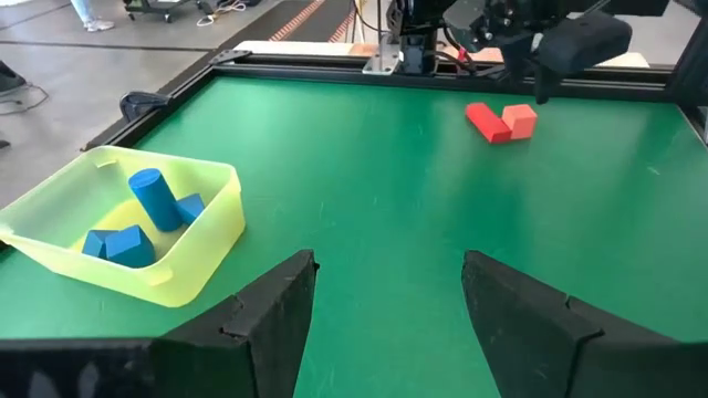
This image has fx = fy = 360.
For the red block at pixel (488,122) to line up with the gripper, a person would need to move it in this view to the left.
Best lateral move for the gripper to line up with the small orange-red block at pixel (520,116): right.
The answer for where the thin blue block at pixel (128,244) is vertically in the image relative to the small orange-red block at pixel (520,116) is down.
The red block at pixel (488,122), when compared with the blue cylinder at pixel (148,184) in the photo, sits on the right.
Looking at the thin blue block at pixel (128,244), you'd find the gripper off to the right in this shot.
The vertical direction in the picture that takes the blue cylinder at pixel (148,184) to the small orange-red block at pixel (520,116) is up.
